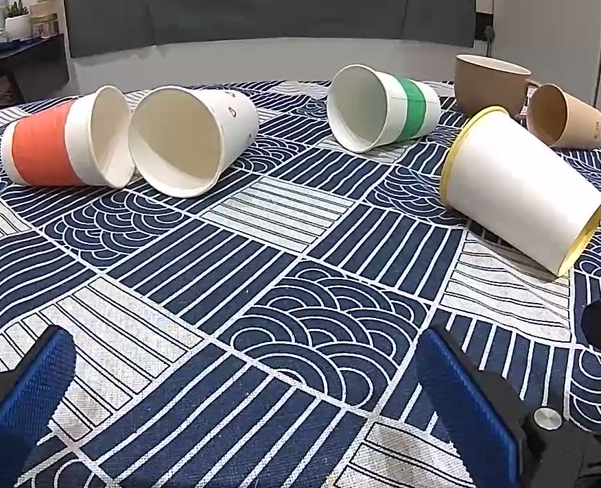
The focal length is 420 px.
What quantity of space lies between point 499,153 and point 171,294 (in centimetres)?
19.0

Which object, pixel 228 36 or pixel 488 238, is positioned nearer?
pixel 488 238

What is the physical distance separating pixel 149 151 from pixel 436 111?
0.846 ft

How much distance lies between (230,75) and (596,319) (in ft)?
3.48

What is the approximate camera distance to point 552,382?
0.15 meters

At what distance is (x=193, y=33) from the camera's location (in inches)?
37.65

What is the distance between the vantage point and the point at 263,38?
100.0cm

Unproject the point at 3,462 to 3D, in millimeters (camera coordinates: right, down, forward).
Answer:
(-58, 47, 61)

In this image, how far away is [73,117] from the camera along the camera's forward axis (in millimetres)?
239

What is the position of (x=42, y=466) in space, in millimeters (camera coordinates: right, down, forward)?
(-84, 79, 111)

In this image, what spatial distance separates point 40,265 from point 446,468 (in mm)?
219

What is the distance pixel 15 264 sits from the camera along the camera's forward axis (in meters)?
0.20

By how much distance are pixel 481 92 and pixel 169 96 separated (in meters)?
0.36

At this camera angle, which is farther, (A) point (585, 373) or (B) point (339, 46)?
(B) point (339, 46)

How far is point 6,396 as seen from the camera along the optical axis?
0.07m

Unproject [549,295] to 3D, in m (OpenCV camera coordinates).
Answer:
(0.138, 0.030, 0.203)

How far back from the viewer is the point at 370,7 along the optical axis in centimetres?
100.8

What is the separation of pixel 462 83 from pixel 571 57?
0.66m

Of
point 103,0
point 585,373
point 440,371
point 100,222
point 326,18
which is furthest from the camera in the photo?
point 326,18

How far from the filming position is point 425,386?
0.365 feet

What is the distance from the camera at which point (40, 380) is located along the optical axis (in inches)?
3.29

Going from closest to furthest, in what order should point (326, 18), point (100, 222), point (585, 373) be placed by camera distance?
point (585, 373) → point (100, 222) → point (326, 18)

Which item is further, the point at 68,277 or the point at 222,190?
the point at 222,190
